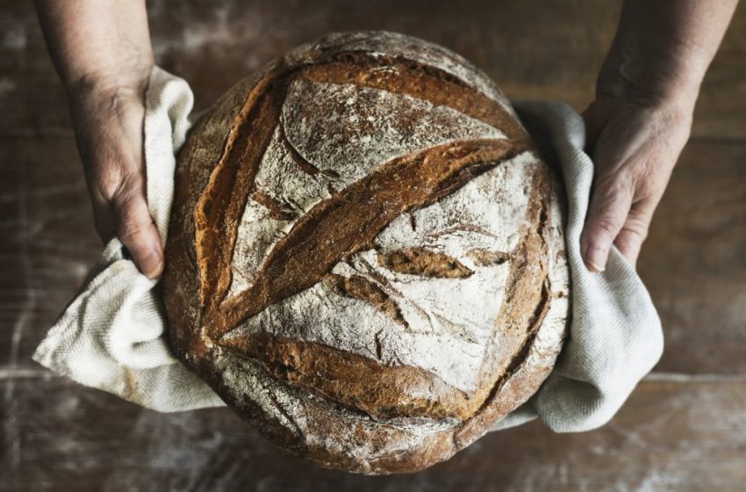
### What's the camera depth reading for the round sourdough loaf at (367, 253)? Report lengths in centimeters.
Approximately 61.6 centimetres.

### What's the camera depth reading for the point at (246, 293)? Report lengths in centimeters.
Approximately 63.1 centimetres.

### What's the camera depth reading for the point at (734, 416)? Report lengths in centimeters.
Approximately 91.3 centimetres.

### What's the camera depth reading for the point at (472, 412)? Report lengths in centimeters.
Approximately 64.2 centimetres.

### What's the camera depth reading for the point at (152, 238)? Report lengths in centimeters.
Approximately 65.4 centimetres.

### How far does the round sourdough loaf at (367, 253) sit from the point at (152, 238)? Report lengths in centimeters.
Just about 14.9 centimetres.

